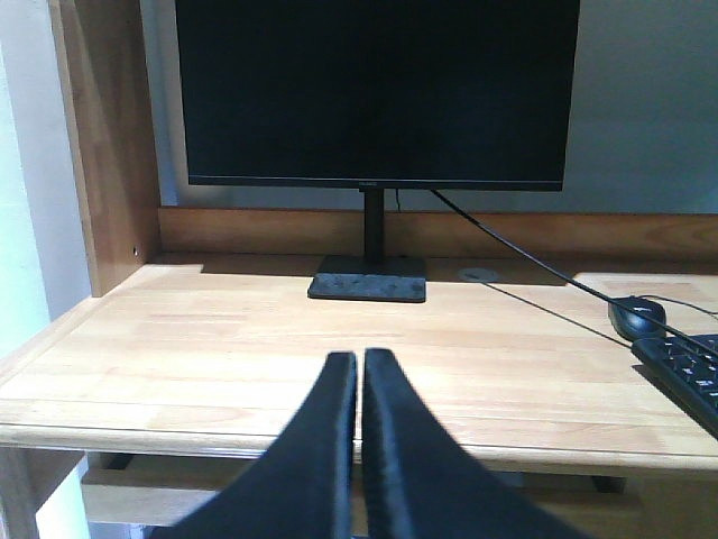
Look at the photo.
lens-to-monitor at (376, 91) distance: 29 inches
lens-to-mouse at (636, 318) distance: 27 inches
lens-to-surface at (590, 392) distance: 22 inches
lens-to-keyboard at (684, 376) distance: 21 inches
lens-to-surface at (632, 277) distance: 34 inches
